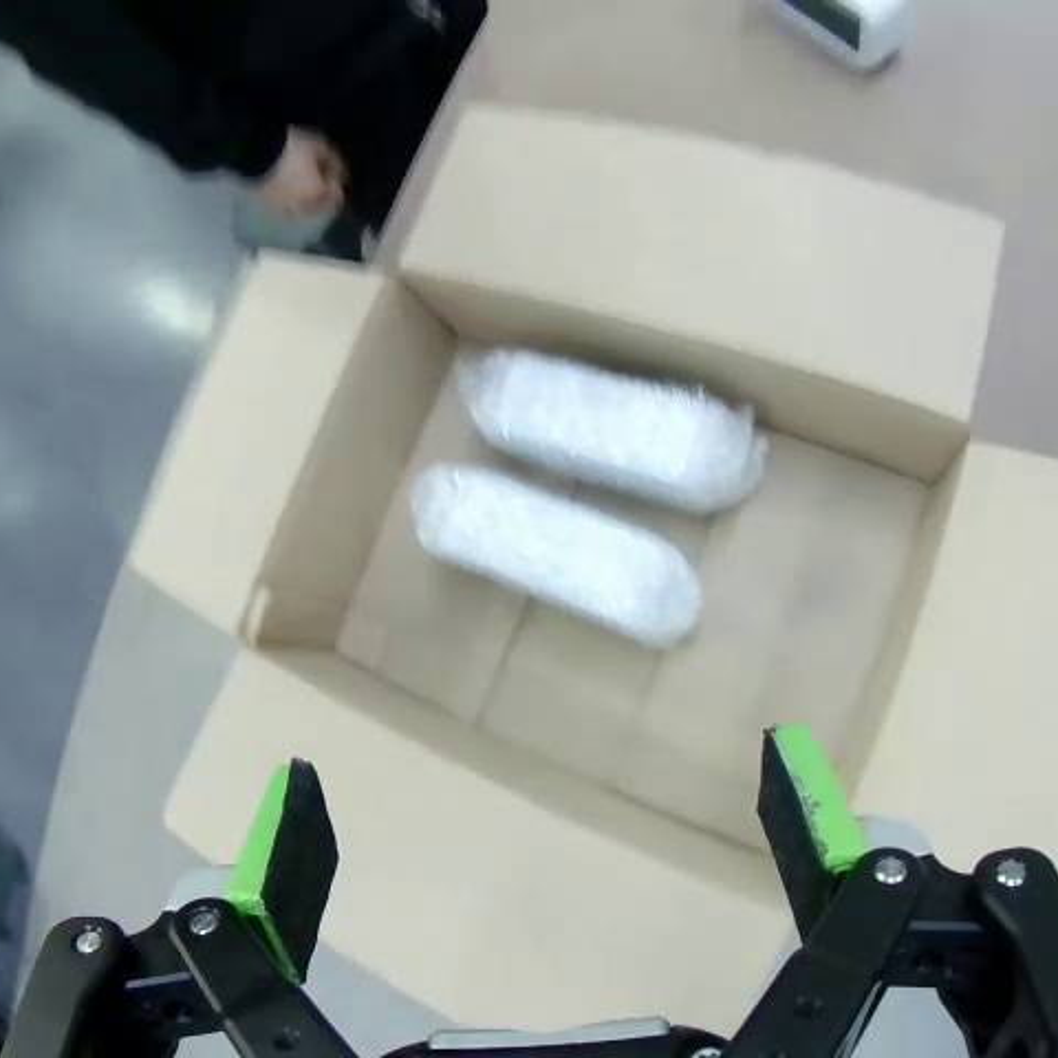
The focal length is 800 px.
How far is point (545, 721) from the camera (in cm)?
49.9
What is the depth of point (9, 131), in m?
2.601
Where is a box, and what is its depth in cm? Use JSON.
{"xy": [715, 243], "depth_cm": 40.4}
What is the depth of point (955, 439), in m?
0.369
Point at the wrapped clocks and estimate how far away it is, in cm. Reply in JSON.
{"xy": [554, 552], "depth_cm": 43.9}
